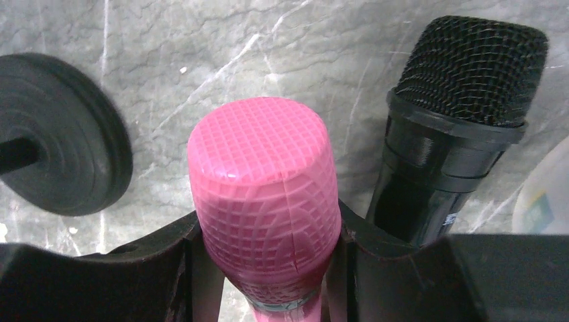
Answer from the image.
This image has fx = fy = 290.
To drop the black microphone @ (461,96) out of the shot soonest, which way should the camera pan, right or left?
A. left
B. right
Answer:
A
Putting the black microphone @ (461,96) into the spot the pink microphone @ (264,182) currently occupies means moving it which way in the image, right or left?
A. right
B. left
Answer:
B
